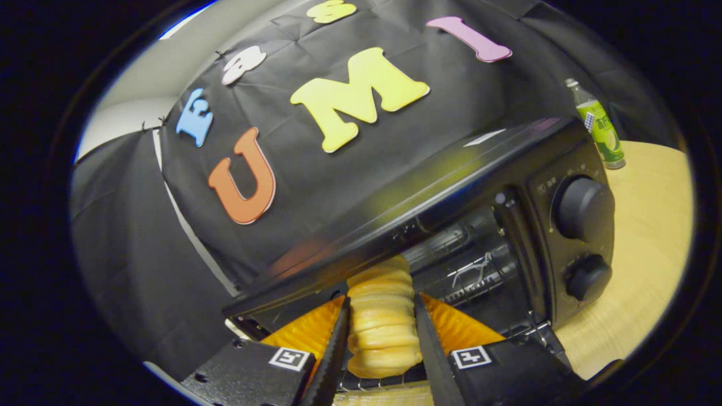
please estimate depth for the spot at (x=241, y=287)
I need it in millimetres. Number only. 754
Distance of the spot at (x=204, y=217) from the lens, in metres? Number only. 0.775
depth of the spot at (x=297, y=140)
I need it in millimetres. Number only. 623
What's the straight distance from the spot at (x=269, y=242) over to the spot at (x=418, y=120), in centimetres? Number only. 63.1
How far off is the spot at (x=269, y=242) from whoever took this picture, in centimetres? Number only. 67.6
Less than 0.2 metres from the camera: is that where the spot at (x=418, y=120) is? Nope.
